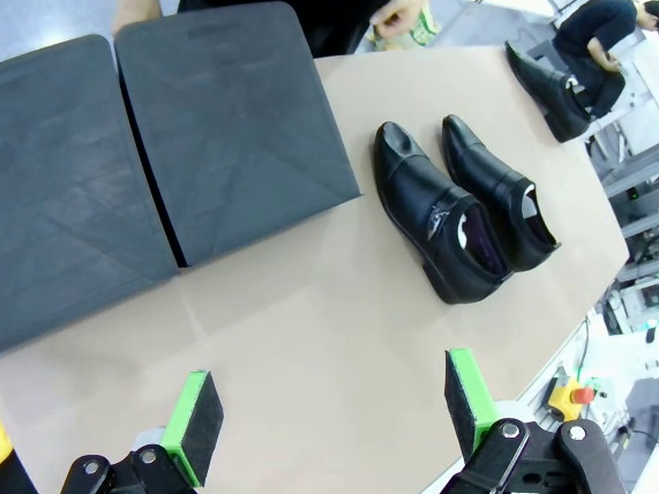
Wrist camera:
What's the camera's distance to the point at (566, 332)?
26.3 inches
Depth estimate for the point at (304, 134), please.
17.4 inches
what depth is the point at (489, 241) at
20.8 inches
